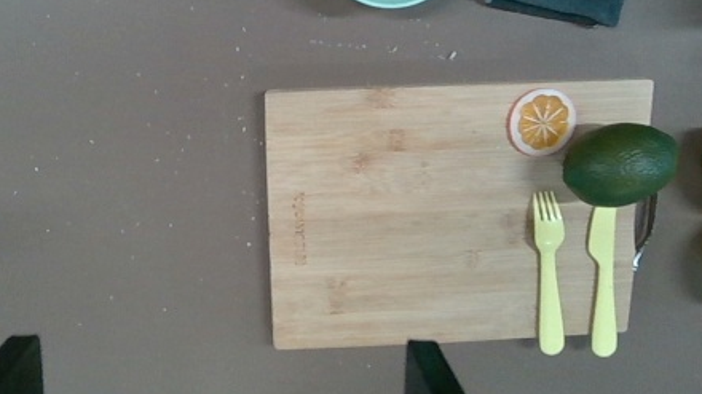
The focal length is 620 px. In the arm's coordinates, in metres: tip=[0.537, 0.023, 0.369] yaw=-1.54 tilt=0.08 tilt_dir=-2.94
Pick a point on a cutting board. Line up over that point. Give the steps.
Cutting board: at (399, 187)
Going straight down, the gripper lands at: (247, 117)
Gap right in the image ≈ 0.129 m
Gap up in the image ≈ -0.061 m
Image right, in the arm's axes = (cos(yaw), sin(yaw)) = (cos(-1.54), sin(-1.54)) = (0.031, -1.000)
Image up, in the arm's axes = (-sin(yaw), cos(yaw)) = (1.000, 0.031)
Move = gap right × image right + gap up × image up = 0.129 × (0.031, -1.000) + (-0.061) × (1.000, 0.031) = (-0.057, -0.131) m
New position = tip + move = (0.537, 0.023) + (-0.057, -0.131) = (0.480, -0.108) m
Length of the move = √((-0.057)² + (-0.131)²) = 0.143 m
Already lined up (within 0.02 m)? 0.143 ≥ 0.02, so no
